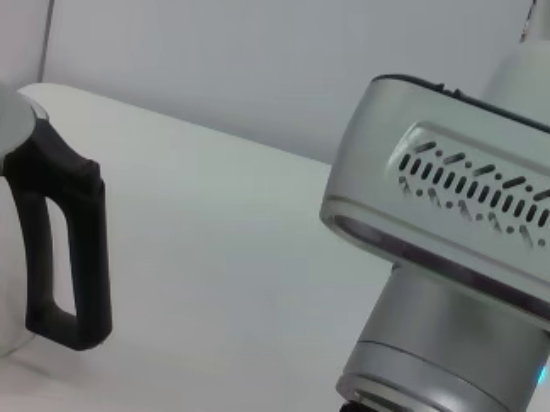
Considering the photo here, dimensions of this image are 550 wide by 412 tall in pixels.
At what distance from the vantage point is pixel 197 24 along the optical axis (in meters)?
0.875

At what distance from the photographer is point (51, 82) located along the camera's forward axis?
3.015 feet

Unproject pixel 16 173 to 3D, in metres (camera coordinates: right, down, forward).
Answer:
(-0.117, -0.015, 0.476)

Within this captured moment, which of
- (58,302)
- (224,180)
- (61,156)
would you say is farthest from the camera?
(224,180)

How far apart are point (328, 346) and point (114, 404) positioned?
0.141m

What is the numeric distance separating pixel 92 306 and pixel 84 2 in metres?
0.457

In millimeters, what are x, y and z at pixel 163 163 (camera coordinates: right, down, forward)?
(-85, -33, 793)

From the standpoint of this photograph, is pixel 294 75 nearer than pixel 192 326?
No

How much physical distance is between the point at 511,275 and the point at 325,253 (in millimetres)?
412

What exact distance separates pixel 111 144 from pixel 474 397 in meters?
0.527

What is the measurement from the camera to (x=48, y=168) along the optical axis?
0.469 meters

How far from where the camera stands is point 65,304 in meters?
0.562

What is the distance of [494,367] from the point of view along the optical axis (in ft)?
1.065

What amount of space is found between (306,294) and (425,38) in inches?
11.35

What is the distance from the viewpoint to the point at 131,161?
0.780 metres

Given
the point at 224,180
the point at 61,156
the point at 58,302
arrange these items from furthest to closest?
the point at 224,180 → the point at 58,302 → the point at 61,156

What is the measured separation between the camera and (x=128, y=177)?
756mm

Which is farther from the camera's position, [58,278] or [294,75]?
[294,75]

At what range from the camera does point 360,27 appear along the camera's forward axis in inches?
33.32

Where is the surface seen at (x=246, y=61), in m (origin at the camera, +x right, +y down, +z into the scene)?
(-0.024, -0.123, 0.877)

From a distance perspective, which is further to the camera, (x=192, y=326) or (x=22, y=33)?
(x=22, y=33)

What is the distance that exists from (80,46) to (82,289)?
45.3 centimetres

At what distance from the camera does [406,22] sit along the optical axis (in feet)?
2.745
